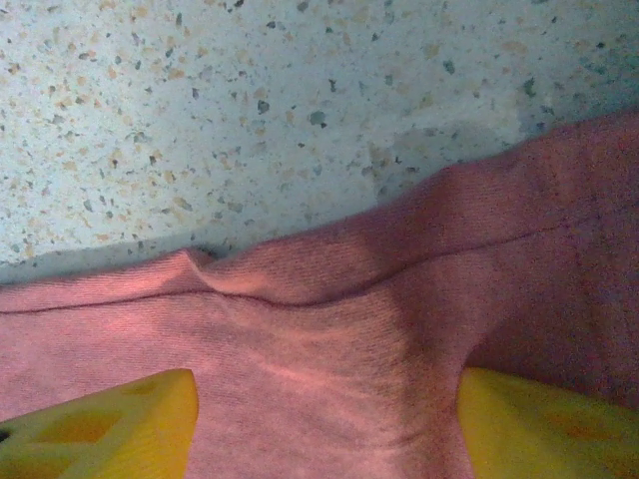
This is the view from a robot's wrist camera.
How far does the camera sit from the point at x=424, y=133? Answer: 88 mm
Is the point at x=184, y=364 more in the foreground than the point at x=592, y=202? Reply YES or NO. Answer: NO
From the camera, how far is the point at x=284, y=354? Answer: 104 mm
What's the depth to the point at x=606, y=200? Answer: 79 mm
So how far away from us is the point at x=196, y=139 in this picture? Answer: 102 mm
